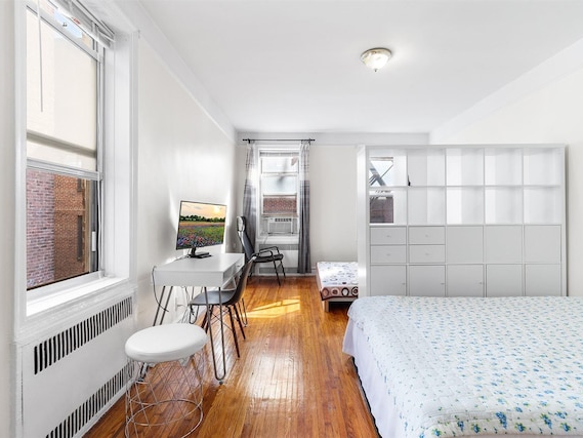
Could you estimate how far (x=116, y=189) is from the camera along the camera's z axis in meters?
2.17

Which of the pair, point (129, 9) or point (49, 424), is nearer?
point (49, 424)

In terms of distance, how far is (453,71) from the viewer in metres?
3.28

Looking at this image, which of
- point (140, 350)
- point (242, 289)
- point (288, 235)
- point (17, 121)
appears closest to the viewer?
point (17, 121)

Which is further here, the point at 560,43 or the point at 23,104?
the point at 560,43

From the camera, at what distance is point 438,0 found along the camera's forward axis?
7.15 ft

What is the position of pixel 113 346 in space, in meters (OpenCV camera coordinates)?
(-1.13, 0.81, 1.96)

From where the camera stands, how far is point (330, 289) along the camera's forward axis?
12.3ft

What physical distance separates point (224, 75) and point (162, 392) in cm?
306

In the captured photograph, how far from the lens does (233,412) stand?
1908 millimetres

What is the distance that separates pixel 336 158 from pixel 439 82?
2.58 m

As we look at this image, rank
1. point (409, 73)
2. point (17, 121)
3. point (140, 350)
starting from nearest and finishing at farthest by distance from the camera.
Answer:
point (17, 121), point (140, 350), point (409, 73)

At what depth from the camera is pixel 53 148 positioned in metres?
1.75

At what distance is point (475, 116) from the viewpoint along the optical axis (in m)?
4.29

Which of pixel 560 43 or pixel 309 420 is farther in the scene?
pixel 560 43

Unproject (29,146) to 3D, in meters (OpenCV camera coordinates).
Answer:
(-1.34, -0.37, 1.57)

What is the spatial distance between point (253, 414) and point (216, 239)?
7.10 ft

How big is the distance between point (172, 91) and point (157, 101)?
14.1 inches

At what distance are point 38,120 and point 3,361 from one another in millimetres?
1176

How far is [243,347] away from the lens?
9.26 ft

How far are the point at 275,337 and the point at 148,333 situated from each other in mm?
1470

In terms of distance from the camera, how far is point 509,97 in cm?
357

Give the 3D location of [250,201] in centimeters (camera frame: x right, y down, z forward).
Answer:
(-77, -33, 578)
